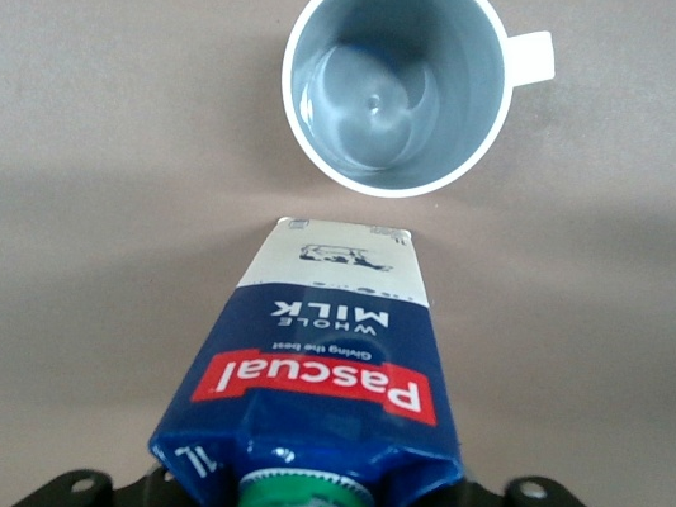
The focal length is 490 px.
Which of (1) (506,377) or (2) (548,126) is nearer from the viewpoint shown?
(2) (548,126)

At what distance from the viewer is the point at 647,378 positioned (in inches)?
11.94

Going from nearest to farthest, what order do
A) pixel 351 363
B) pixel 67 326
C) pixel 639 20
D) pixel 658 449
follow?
pixel 351 363, pixel 639 20, pixel 67 326, pixel 658 449

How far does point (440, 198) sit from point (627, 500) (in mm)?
246

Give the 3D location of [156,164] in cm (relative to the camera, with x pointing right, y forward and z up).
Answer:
(-9.8, 26.9, 4.8)

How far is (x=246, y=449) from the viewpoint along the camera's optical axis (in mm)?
94

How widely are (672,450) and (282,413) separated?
1.092 ft

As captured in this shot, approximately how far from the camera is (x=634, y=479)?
319 millimetres

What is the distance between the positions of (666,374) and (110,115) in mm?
363

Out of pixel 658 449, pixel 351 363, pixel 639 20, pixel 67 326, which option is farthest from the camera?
pixel 658 449

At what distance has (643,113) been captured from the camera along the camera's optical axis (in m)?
0.269

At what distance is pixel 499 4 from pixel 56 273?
282mm

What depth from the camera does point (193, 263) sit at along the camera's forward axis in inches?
11.06

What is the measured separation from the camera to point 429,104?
0.863 feet

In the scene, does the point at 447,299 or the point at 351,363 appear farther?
the point at 447,299

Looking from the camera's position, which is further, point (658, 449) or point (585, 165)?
point (658, 449)

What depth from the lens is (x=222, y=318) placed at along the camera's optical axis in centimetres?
13.8

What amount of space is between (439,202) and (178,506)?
21.6 cm

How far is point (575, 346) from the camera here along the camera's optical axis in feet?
0.976

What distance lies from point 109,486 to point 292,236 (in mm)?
110

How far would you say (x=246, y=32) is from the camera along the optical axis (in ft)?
0.838

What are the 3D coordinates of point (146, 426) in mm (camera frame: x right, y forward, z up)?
(-118, 302, -107)

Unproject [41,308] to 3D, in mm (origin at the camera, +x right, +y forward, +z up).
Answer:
(-171, 284, -32)
